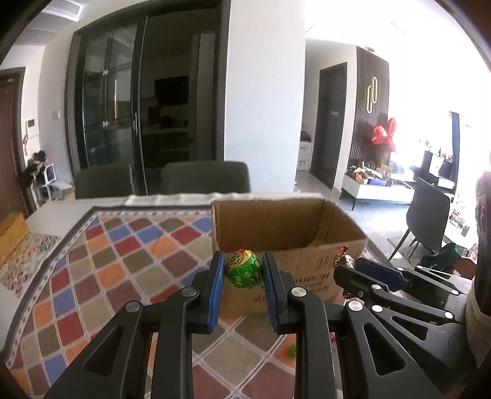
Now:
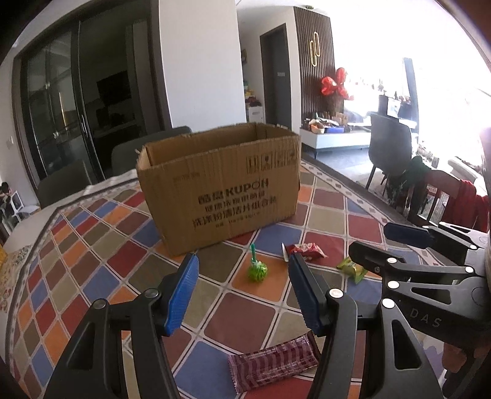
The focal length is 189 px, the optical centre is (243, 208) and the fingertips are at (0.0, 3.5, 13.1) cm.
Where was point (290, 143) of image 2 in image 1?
[361, 247]
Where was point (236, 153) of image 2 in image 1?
[313, 254]
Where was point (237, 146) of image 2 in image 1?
[316, 249]
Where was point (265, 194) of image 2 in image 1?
[322, 284]
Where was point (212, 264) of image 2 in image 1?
[258, 332]
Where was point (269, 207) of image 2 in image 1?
[320, 292]
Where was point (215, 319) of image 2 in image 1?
[253, 382]
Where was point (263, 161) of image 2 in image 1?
[332, 260]
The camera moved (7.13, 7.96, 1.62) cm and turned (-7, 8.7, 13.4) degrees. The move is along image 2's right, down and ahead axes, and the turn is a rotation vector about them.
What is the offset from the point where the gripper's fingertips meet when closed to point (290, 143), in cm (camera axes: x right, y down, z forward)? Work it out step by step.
In image 1: (361, 247)
Lens distortion: too large to triangulate
Estimated depth ≈ 24.7 cm
Right of the camera ≈ 6.7 cm
Down from the camera ≈ -9.1 cm
From the fingertips = (right, down, depth) - fingertips = (6.7, -9.1, 24.7) - (0.0, 3.5, 13.1) = (6.7, -12.6, 11.6) cm
Would the fingertips close on that exact spot? no
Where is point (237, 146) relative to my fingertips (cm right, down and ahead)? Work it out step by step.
In image 1: (316, 249)
Lens distortion: small
Corrected for the turn = (316, 249) rotated by (7, -8.7, -13.4) degrees = (288, 211)
Parallax in y = 211 - 146 = 65 px
Pixels from centre = 211 - 208 = 3 px
Depth = (focal length * move down - pixels from centre * move ahead) / parallax = (189 * 7.96 - 3 * 1.62) / 65 = (1504.44 - 4.86) / 65 = 1499.58 / 65 = 23.1 cm
Right of the camera ≈ -0.7 cm
Down from the camera ≈ -7.9 cm
From the fingertips = (right, down, depth) - fingertips = (-0.7, -7.9, 23.1) - (0.0, 3.5, 13.1) = (-0.7, -11.4, 10.0) cm
Would the fingertips close on that exact spot? no
